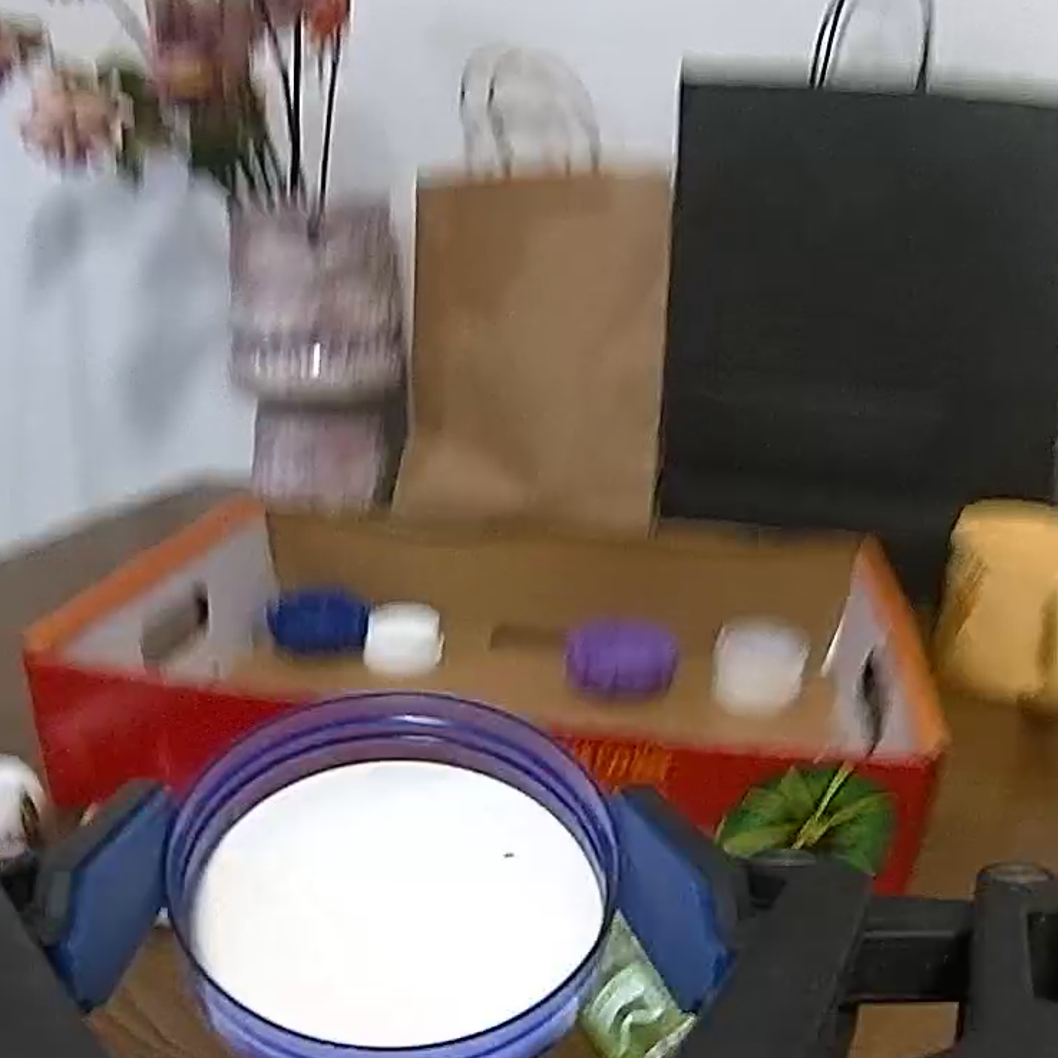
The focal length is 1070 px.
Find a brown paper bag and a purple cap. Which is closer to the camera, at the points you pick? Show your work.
Brown paper bag: at (538, 265), depth ≈ 72.3 cm
Purple cap: at (609, 654), depth ≈ 50.0 cm
Depths: 50.0 < 72.3
Closer to the camera: purple cap
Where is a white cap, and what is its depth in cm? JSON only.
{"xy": [761, 654], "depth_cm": 49.0}
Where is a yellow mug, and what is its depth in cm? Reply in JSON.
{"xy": [1024, 608], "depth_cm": 46.4}
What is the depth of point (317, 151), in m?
0.834
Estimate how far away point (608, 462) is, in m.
0.710
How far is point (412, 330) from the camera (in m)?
0.805
